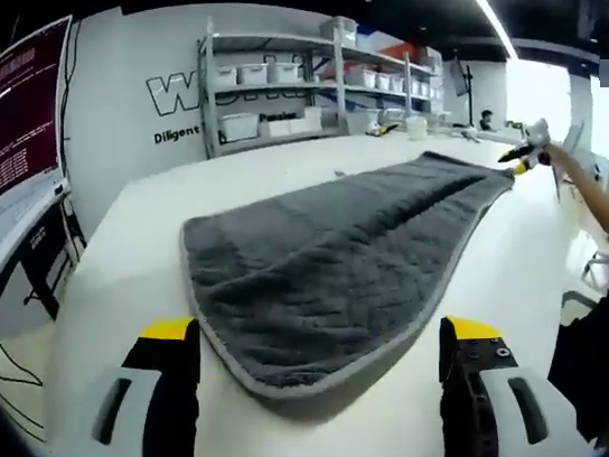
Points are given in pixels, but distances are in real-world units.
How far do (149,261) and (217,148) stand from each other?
1987 millimetres

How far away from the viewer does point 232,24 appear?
1.977 metres

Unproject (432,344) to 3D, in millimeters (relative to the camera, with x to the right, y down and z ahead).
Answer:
(88, 82, 133)

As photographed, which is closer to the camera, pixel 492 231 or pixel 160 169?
pixel 492 231

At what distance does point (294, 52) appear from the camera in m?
2.502

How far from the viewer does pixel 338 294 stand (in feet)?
0.619

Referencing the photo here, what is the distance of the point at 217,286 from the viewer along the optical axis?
20.3 cm

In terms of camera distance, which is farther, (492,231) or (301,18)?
(301,18)

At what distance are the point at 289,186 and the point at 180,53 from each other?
2.627 metres

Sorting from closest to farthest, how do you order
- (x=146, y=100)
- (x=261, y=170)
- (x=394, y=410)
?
(x=394, y=410) → (x=261, y=170) → (x=146, y=100)

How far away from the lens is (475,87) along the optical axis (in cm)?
394.8

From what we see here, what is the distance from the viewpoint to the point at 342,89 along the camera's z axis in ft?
7.811

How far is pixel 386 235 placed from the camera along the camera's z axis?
263mm

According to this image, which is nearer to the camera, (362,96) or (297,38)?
(297,38)

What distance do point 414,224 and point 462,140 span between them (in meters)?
1.404

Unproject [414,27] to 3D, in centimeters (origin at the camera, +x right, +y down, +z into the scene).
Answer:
(198.0, -370.3, 282.8)

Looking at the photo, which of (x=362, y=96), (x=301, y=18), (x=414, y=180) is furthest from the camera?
(x=362, y=96)

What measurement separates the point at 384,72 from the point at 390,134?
3143mm

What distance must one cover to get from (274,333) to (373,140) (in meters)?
1.186

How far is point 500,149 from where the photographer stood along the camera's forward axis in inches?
37.89

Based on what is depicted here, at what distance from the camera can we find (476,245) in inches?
8.96

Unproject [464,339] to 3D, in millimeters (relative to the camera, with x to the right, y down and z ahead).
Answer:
(63, 46, 71)

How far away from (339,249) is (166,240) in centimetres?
25.0
